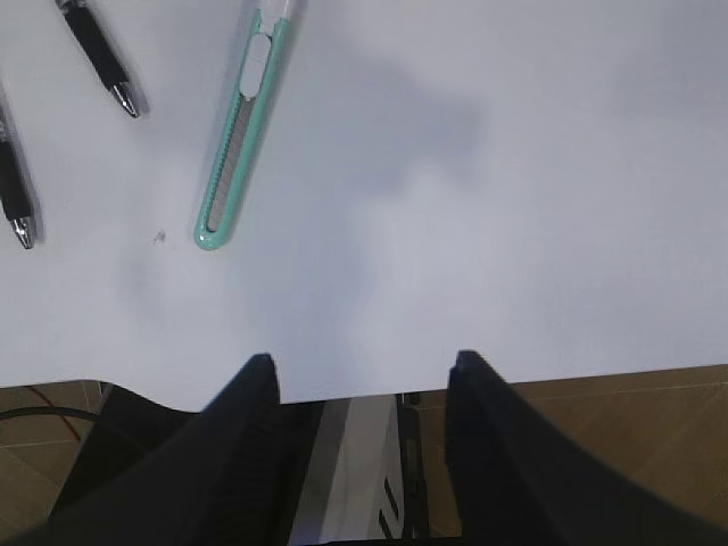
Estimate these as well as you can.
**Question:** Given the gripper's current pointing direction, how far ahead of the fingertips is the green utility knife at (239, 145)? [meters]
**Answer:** About 0.17m.

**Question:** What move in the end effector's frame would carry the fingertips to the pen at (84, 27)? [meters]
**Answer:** Left: 0.12m, up: 0.06m and forward: 0.19m.

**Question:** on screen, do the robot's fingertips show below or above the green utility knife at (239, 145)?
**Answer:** Below.

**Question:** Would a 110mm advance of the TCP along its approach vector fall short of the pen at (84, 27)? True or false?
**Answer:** True.

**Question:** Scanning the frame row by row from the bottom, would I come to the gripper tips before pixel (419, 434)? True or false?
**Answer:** False.

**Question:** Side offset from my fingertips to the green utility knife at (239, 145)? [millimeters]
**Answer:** Left: 55mm.

